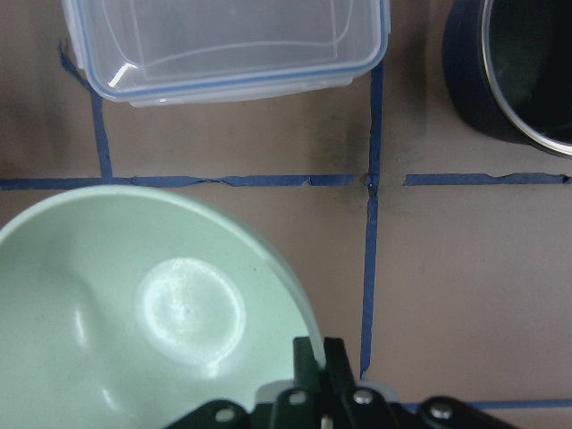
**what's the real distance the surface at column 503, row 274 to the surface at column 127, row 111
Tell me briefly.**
Close to 37.3 cm.

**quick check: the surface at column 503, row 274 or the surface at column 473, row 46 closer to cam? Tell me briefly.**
The nearer one is the surface at column 473, row 46.

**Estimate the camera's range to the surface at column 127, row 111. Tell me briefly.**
The camera is 35.5 cm from the surface at column 127, row 111.

